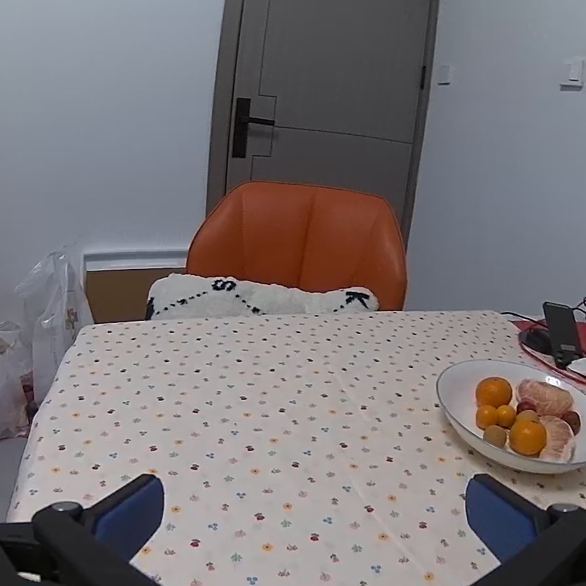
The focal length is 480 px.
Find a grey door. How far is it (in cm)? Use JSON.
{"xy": [329, 65], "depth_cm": 158.9}
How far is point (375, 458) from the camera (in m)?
0.430
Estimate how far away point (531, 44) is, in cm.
115.1
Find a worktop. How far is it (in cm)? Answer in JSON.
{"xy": [258, 399], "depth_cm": 50.1}
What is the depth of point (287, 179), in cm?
176.9
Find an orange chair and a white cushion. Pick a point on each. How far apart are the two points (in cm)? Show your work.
Orange chair: pixel (300, 245), depth ≈ 102.8 cm
White cushion: pixel (258, 298), depth ≈ 93.9 cm
Gap across the image ≈ 15.2 cm
Depth gap = 102.8 − 93.9 = 8.9 cm
Straight-line distance = √(gap across the image² + depth gap²) = √(15.2² + 8.9²) = 17.6 cm
